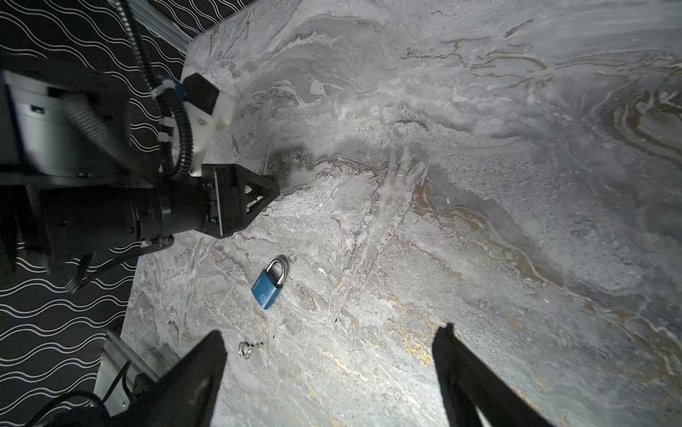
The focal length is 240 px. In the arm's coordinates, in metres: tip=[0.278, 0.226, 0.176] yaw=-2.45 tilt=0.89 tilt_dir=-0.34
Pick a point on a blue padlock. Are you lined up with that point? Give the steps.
Blue padlock: at (266, 288)
Where the gripper would land if lowered straight down: (419, 303)
Error right in the image ≈ -0.192 m
Error up in the image ≈ 0.011 m
Image right, in the arm's axes = (cos(yaw), sin(yaw)) = (cos(-2.45), sin(-2.45)) = (-0.770, -0.638)
Image up, in the arm's axes = (-sin(yaw), cos(yaw)) = (0.638, -0.770)
Move = error right × image right + error up × image up = -0.192 × (-0.770, -0.638) + 0.011 × (0.638, -0.770) = (0.155, 0.114) m
Target = tip + move = (0.278, 0.226) + (0.155, 0.114) = (0.433, 0.340) m
Length of the move = √(0.155² + 0.114²) = 0.192 m
Lined up (within 0.02 m)? 0.192 ≥ 0.02, so no
